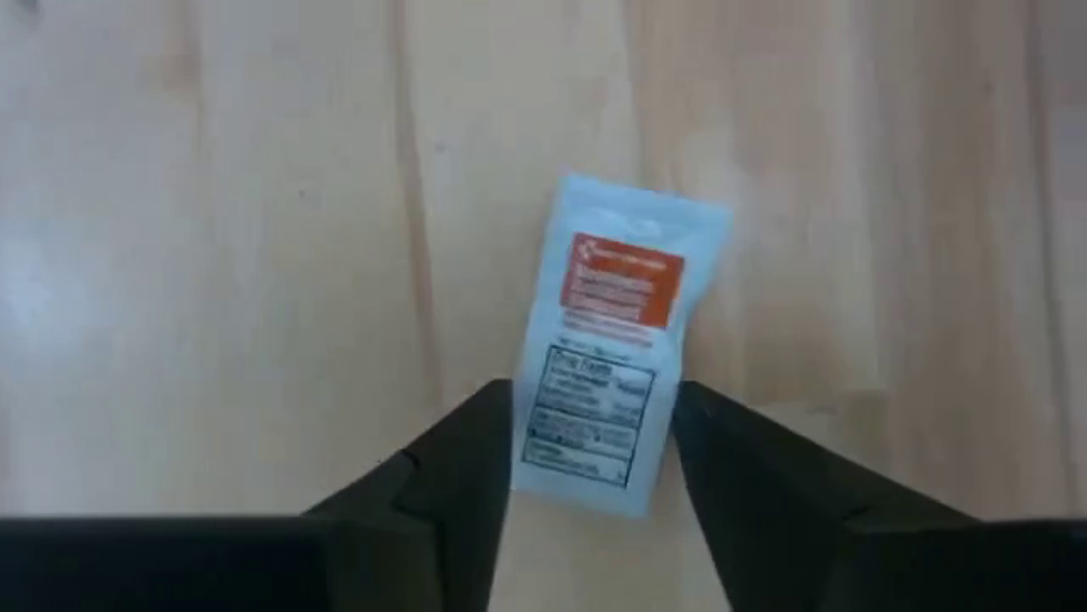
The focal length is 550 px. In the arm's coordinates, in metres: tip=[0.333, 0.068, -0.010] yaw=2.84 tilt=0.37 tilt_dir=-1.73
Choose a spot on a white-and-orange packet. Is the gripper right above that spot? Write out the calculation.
White-and-orange packet: pixel (607, 340)
Going straight down, the gripper lands at: (599, 402)
Error right in the image ≈ 0.001 m
Error up in the image ≈ 0.013 m
Image right, in the arm's axes = (cos(yaw), sin(yaw)) = (cos(2.84), sin(2.84)) = (-0.955, 0.297)
Image up, in the arm's axes = (-sin(yaw), cos(yaw)) = (-0.297, -0.955)
Move = error right · image right + error up · image up = 0.001 · (-0.955, 0.297) + 0.013 · (-0.297, -0.955) = (-0.005, -0.012) m
Goal = tip + move = (0.333, 0.068) + (-0.005, -0.012) = (0.328, 0.056) m
Distance to move = √((-0.005)² + (-0.012)²) = 0.013 m
Lined up (within 0.02 m)? 0.013 < 0.02, so yes
